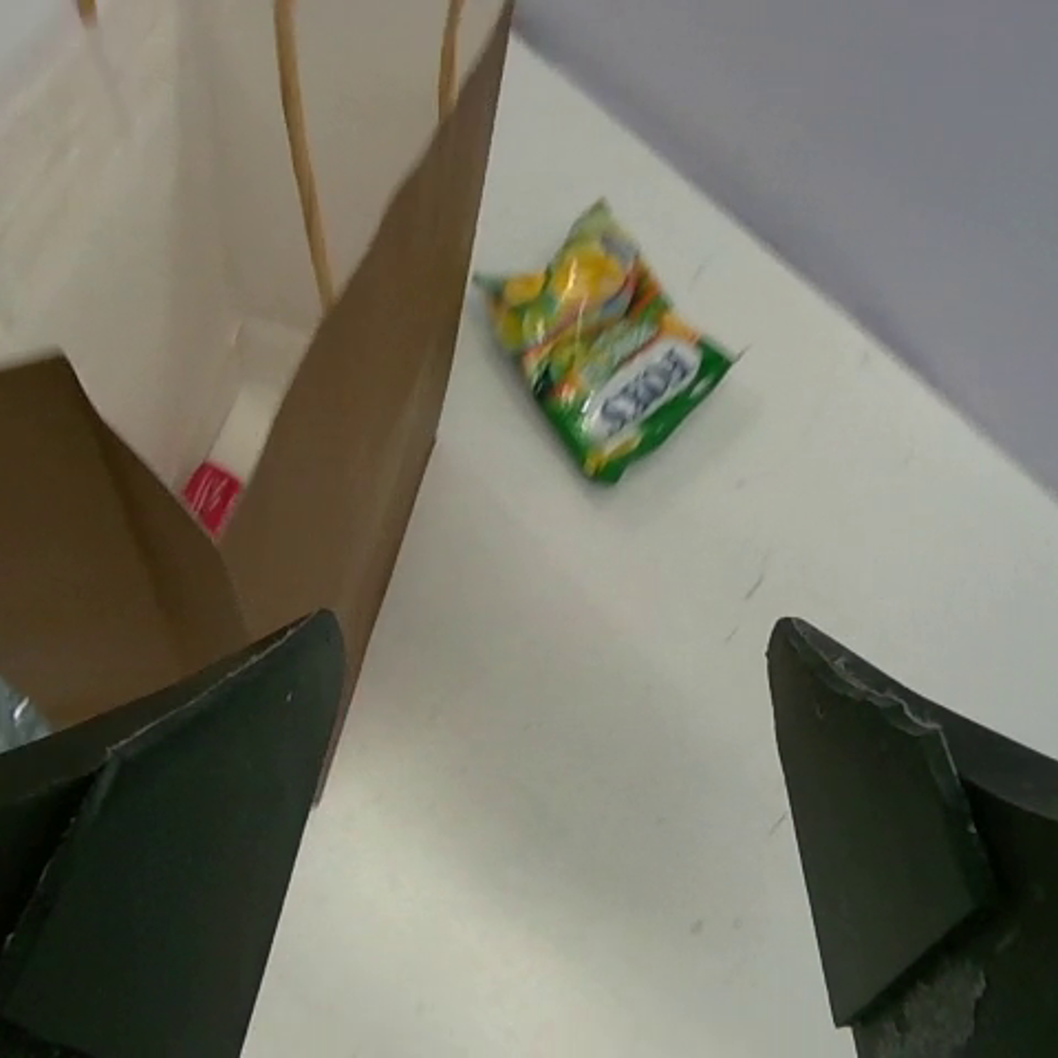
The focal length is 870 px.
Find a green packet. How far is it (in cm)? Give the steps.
Location: (618, 373)
Edge pixels: (553, 259), (670, 435)
Size in the image = √((670 - 553)² + (435 - 259)²) = 211 px
Actual size ≈ 12.2 cm
Depth = focal length × actual size / size in the image = 870 × 12.2 / 211 = 50.3 cm
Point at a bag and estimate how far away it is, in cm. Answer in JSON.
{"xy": [197, 210], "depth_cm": 33.0}
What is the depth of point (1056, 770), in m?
0.084
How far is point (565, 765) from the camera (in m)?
0.436
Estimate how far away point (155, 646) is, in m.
0.267
